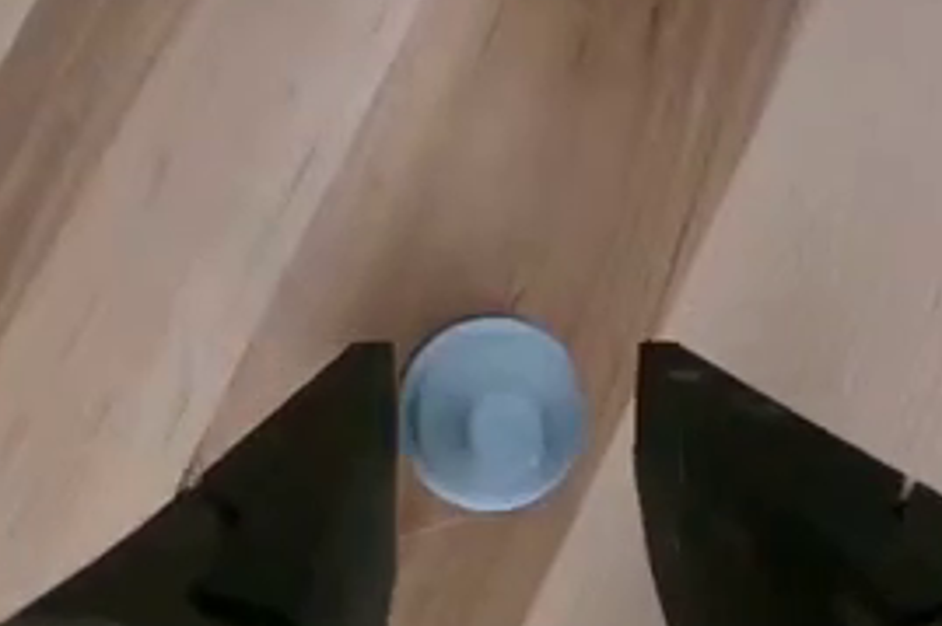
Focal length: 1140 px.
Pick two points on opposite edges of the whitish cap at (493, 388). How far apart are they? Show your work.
Actual span ≈ 1.9 cm
Edge pixels: (493, 316), (493, 512)
Span in the image = 512 − 316 = 196 px
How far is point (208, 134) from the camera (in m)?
0.141
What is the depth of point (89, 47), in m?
0.143
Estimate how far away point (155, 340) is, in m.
0.138
